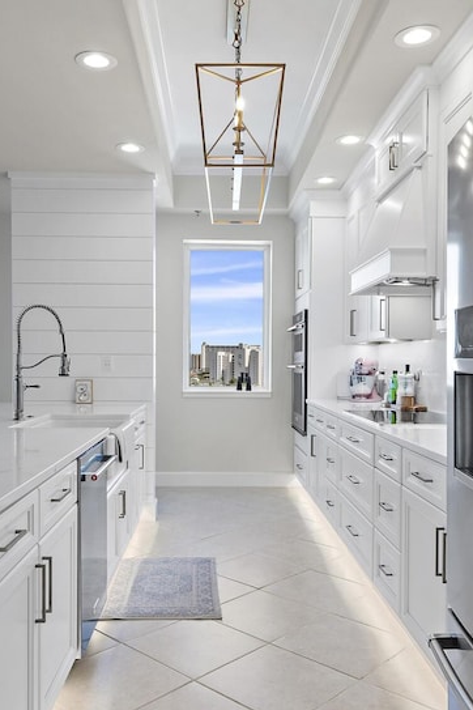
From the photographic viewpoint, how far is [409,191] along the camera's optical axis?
346 centimetres

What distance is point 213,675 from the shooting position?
2.37m

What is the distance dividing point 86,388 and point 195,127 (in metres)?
2.20

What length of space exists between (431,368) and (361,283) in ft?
2.22

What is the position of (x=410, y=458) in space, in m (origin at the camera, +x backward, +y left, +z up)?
(-2.47, -0.68, -0.40)

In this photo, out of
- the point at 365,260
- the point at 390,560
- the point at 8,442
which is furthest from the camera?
the point at 365,260

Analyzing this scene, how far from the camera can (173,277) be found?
20.6 ft

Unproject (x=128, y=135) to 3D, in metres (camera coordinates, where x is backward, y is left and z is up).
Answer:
(-3.98, 0.65, 1.31)

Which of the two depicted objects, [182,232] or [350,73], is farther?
[182,232]

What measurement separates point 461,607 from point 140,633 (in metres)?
1.76

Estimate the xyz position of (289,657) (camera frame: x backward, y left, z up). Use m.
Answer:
(-2.53, -0.21, -1.22)

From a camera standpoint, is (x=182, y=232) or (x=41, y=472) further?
(x=182, y=232)

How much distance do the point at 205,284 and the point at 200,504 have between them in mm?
2209

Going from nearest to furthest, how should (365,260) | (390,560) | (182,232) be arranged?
1. (390,560)
2. (365,260)
3. (182,232)

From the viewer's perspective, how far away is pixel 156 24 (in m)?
3.50

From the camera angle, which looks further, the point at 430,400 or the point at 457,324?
the point at 430,400

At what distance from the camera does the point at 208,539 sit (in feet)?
14.1

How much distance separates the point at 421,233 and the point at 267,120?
7.42 feet

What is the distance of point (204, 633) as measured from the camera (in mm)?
2750

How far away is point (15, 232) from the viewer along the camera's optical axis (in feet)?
15.9

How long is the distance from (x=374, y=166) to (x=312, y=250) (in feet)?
3.62

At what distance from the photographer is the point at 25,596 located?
162cm

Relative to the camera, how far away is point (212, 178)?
6.04 m
